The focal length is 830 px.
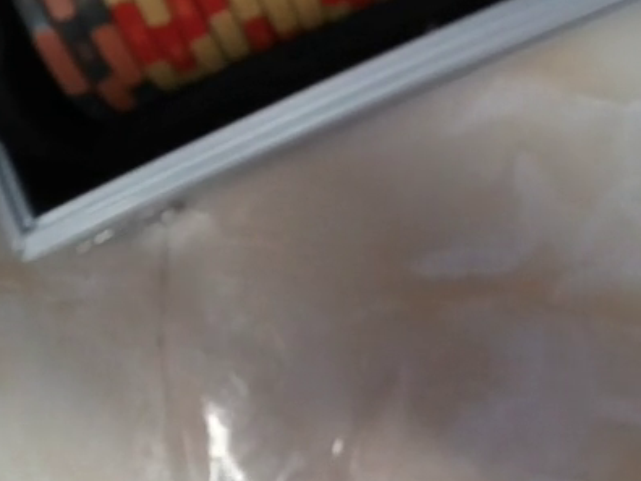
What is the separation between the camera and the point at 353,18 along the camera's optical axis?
0.108m

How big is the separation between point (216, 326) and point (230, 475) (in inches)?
1.08

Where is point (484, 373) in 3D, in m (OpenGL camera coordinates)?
(0.027, -0.022, -0.135)

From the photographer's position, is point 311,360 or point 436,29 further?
point 311,360

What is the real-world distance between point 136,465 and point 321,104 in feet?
0.266

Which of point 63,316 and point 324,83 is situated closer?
point 324,83

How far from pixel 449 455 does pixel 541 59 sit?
0.068 meters

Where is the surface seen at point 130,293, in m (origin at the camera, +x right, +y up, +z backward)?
(-0.034, -0.009, -0.145)

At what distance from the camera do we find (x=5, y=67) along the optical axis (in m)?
0.106

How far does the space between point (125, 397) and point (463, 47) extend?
88 mm

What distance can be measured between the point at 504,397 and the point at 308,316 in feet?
0.117

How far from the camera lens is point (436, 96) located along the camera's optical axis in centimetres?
13.3

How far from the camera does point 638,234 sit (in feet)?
0.424

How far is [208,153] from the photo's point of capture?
10.7 cm

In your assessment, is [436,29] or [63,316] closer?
[436,29]

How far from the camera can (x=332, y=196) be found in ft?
0.451

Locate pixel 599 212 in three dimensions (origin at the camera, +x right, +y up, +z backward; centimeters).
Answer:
(4.5, 0.5, -13.0)

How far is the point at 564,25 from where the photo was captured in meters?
0.100

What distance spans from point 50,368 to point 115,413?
15mm

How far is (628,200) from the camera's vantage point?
12.9 cm

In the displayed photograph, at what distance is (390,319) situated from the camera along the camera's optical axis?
0.137 metres
